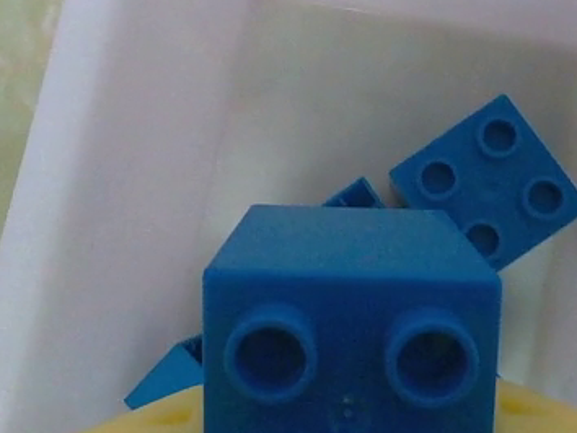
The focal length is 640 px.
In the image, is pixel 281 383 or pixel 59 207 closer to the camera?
pixel 281 383

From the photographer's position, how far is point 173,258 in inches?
6.75

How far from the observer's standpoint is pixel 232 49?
0.182 m

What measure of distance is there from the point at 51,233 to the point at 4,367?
0.024 m

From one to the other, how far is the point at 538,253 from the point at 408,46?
0.069m

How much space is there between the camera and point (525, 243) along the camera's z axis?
0.441 ft

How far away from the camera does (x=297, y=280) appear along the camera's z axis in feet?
0.227

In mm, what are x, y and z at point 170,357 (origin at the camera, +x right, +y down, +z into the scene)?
(-28, 33, 156)

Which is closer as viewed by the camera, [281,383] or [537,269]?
[281,383]

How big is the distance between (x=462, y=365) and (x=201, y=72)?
0.371 ft

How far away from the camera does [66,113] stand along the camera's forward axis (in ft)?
0.378

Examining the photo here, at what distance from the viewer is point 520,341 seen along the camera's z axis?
0.557 feet

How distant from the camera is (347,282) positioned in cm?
6.9

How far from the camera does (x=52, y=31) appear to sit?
0.665 ft

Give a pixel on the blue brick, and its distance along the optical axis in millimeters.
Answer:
[352, 376], 70 millimeters

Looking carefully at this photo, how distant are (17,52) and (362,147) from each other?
0.378ft

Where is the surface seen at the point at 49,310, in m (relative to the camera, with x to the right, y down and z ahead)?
(-0.043, 0.017, 0.118)

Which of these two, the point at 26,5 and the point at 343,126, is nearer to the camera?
the point at 343,126
